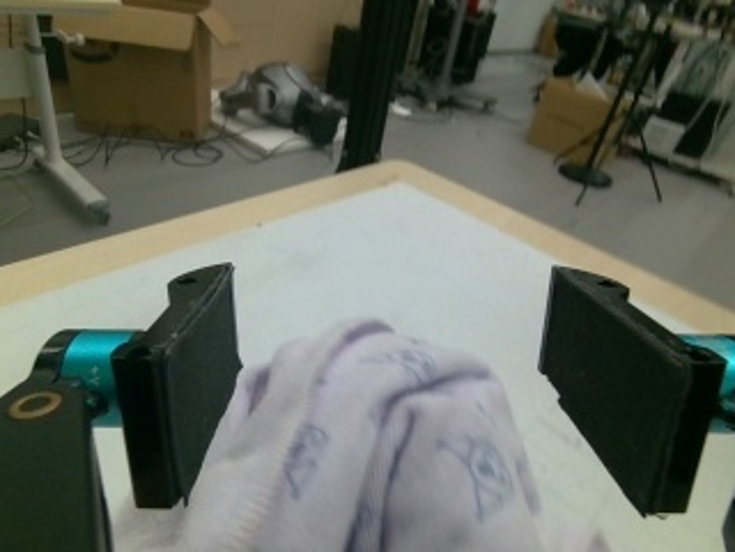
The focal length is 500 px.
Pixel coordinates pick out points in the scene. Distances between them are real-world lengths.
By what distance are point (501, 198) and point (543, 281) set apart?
185.7cm

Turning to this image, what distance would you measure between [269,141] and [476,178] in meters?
0.96

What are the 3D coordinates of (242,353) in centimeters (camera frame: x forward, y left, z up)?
(29.6, 7.5, -4.6)

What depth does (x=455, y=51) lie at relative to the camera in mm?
3678

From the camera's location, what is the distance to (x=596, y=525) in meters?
0.24

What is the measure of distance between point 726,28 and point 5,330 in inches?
154.36

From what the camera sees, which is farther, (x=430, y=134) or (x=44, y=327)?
(x=430, y=134)

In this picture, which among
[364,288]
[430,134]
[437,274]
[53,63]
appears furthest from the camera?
[430,134]

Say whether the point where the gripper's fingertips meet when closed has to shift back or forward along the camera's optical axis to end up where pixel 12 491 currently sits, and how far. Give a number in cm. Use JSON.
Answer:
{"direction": "back", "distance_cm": 6.8}

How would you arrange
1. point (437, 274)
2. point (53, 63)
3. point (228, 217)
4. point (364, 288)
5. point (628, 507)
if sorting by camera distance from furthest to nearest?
point (53, 63) > point (228, 217) > point (437, 274) > point (364, 288) > point (628, 507)

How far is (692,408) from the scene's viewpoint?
0.223 ft

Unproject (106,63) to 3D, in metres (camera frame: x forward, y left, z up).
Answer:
(1.907, 1.029, 0.839)

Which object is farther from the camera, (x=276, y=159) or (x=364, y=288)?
(x=276, y=159)

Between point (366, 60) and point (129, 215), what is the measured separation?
0.91 m

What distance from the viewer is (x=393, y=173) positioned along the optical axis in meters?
0.62

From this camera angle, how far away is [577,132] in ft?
8.80

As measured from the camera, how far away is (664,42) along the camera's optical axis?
2984mm

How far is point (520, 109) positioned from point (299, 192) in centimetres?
340.7

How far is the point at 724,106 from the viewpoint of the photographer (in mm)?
2829

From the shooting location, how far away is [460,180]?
2296 millimetres

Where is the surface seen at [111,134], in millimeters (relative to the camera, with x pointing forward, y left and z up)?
(2090, 1105, 610)

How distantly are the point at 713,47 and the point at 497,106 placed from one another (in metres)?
1.21

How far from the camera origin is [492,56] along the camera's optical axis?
4662 mm

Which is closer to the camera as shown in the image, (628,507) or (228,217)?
(628,507)

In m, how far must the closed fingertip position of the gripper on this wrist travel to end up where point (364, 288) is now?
0.26

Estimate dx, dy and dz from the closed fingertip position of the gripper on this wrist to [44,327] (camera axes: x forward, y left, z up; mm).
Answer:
(169, 194, -23)

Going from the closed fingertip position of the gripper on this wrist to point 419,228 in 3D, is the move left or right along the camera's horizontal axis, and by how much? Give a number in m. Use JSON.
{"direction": "right", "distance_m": 0.044}
